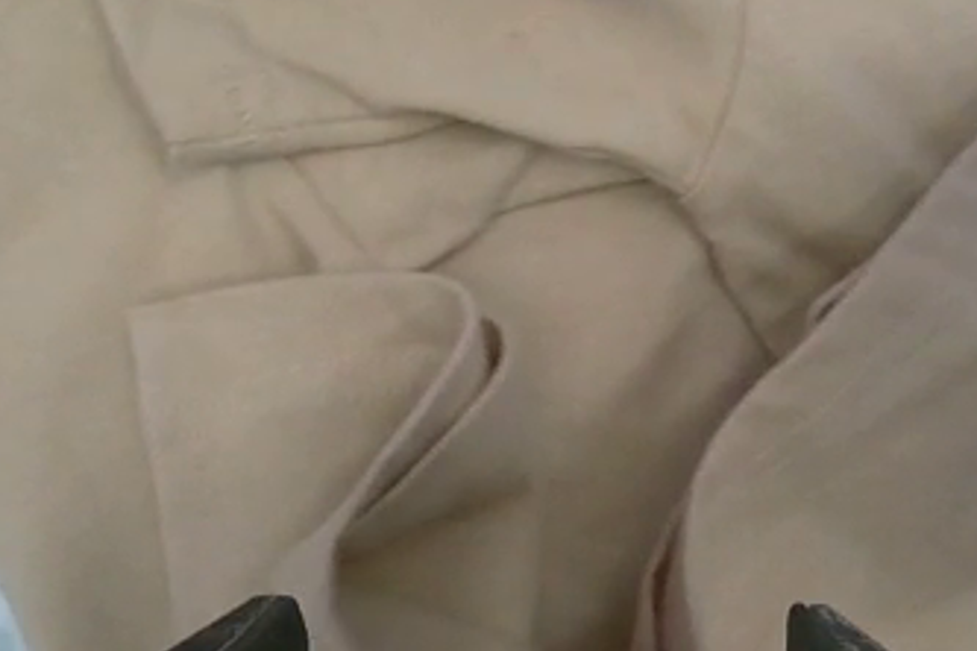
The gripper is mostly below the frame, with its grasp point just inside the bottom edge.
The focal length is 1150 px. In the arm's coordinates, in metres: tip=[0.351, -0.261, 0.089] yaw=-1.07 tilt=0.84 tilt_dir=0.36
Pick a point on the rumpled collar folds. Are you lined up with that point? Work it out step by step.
Rumpled collar folds: at (532, 576)
Going straight down, the gripper lands at: (497, 558)
Error right in the picture ≈ 0.007 m
Error up in the picture ≈ -0.004 m
Picture right, in the arm's axes = (cos(yaw), sin(yaw)) = (cos(-1.07), sin(-1.07)) = (0.480, -0.877)
Picture up, in the arm's axes = (-sin(yaw), cos(yaw)) = (0.877, 0.480)
Move = error right × picture right + error up × picture up = 0.007 × (0.480, -0.877) + (-0.004) × (0.877, 0.480) = (0.000, -0.008) m
Goal = tip + move = (0.351, -0.261) + (0.000, -0.008) = (0.351, -0.269) m
Distance to move = √(0.000² + (-0.008)²) = 0.008 m
Lined up (within 0.02 m)? 0.008 < 0.02, so yes
